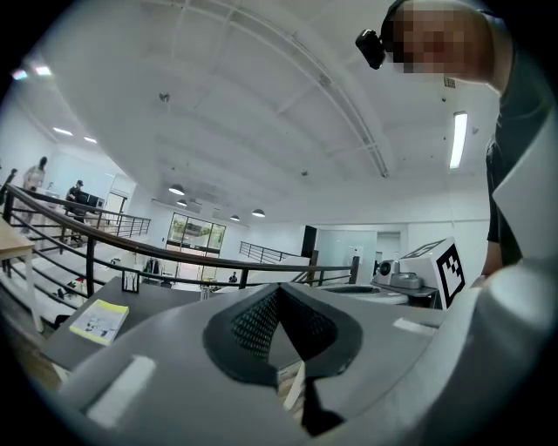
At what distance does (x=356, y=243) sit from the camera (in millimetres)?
4831

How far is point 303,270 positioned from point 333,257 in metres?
4.16

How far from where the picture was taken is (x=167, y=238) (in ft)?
18.74

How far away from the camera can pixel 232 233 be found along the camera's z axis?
7.11 metres

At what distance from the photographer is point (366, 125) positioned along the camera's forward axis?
1.69 meters

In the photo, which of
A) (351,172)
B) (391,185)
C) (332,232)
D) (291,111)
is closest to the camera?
(291,111)

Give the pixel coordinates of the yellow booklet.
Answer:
[101, 320]

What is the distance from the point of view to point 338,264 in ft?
16.75

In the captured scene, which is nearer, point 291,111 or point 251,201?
point 291,111

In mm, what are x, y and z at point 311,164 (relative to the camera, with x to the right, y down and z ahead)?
(972, -1649, 3605)

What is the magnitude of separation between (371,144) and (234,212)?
267.95 inches

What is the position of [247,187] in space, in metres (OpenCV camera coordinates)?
(-1.383, -1.459, 5.653)

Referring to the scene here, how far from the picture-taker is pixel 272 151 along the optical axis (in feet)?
11.05

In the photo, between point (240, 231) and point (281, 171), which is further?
point (240, 231)

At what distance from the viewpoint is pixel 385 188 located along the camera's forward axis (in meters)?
2.87

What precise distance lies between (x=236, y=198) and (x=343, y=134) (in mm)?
5764

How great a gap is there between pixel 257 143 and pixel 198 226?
5.71 m

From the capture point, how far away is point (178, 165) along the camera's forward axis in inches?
165.69
